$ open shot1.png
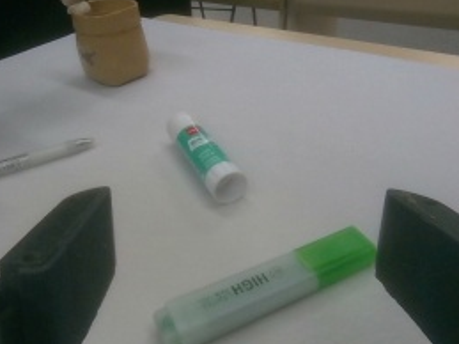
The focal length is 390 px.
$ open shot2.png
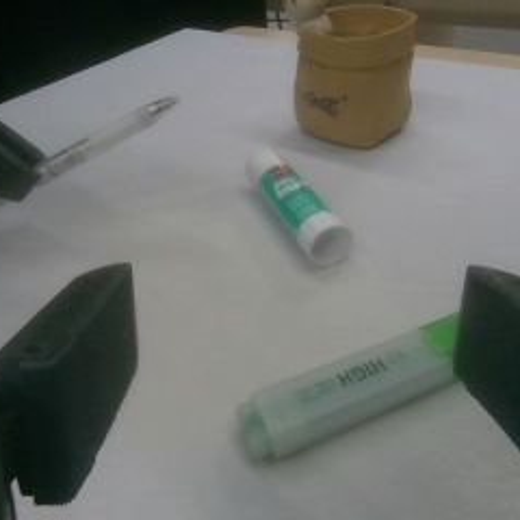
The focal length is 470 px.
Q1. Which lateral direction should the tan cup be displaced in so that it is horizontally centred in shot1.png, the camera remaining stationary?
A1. Right.

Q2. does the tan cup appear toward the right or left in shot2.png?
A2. Right.

